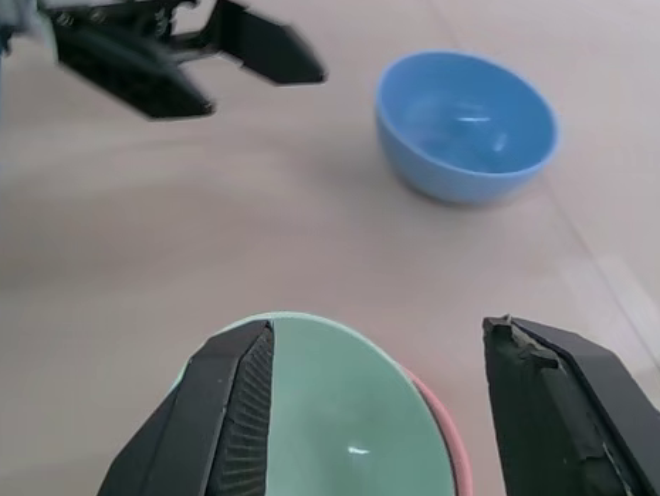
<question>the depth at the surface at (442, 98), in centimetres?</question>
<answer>Approximately 43.3 cm.</answer>
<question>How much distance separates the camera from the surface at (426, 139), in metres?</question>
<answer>Approximately 0.425 m.</answer>
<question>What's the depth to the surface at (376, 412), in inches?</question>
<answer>Approximately 9.8 in.</answer>
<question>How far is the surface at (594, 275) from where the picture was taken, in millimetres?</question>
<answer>Approximately 401 mm.</answer>
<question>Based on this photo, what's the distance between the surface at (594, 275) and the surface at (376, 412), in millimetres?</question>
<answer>Approximately 233 mm.</answer>
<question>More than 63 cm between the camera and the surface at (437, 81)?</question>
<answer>No.</answer>
